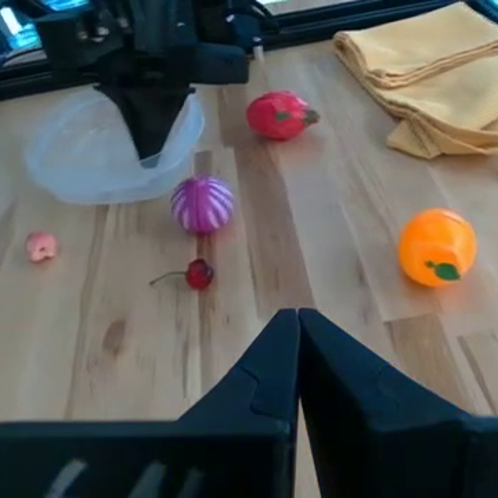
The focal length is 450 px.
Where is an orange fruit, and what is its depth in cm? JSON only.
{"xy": [436, 244], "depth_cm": 31.2}
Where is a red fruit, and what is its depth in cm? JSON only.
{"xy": [282, 115], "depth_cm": 46.7}
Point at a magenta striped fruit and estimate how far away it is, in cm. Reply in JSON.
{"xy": [202, 201], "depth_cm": 38.7}
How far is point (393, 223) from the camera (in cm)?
38.6
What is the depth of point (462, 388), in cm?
28.1
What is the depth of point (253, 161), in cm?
47.1
